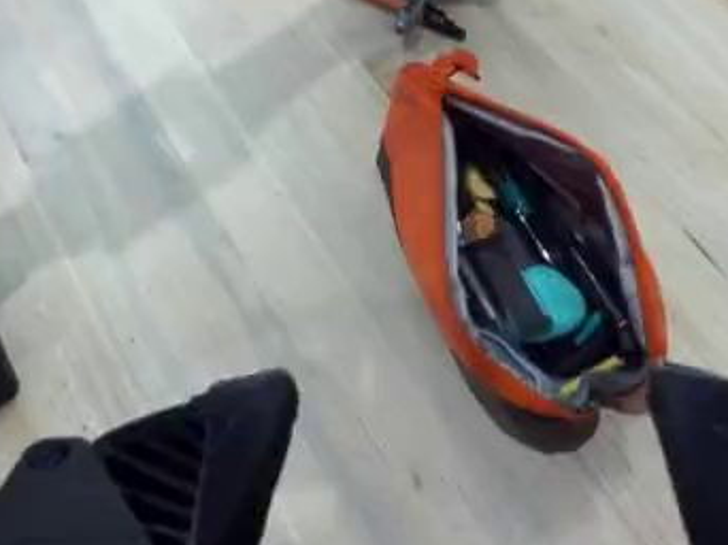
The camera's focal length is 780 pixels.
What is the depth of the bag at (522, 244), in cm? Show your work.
Real size ≈ 20.1 cm
Opposite edges: (432, 63), (603, 405)
Size in pixels = sqrt((603 - 432)^2 + (405 - 63)^2) = 382 px
Distance = focal length * real size / size in pixels = 780 * 20.1 / 382 = 41.0 cm
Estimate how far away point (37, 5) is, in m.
0.586
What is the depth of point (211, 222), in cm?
49.5
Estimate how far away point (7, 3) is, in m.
0.590
